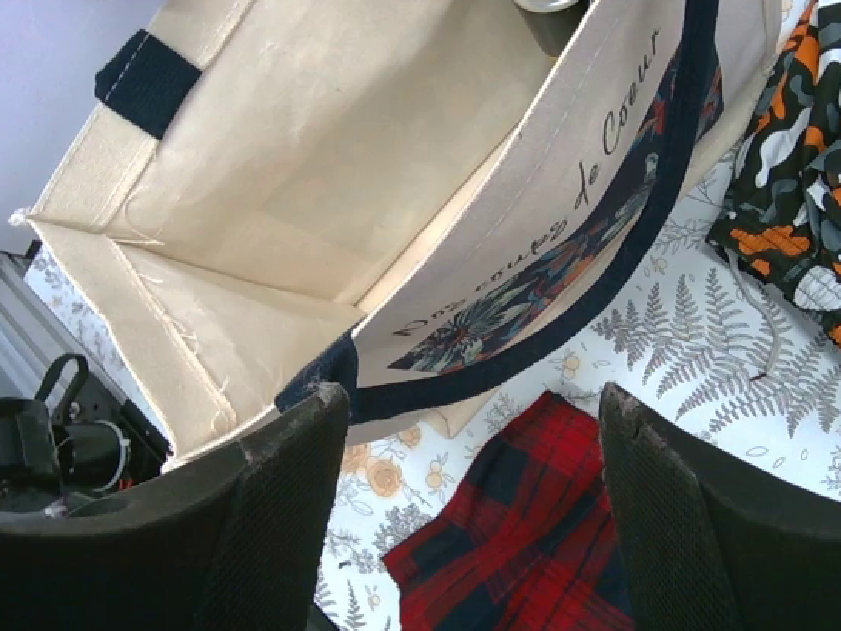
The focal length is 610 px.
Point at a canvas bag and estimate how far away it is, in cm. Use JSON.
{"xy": [338, 142], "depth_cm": 34.3}
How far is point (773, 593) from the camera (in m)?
0.06
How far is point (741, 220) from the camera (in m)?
0.36
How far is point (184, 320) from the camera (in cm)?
26.9
